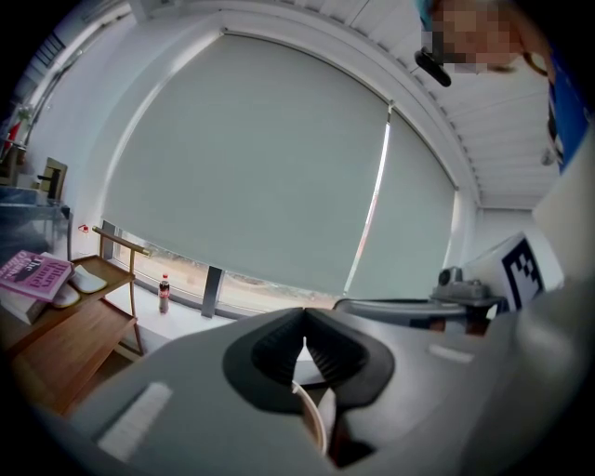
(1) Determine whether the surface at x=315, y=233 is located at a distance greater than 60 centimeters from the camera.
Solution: yes
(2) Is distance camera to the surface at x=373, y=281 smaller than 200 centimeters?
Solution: yes
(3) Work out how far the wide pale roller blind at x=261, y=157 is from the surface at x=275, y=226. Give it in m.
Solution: 0.387 meters
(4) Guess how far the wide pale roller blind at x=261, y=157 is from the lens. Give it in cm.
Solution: 68.7 centimeters
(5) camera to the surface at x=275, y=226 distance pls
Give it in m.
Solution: 0.745 meters
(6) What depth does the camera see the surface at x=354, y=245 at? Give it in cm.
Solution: 91.0 centimeters
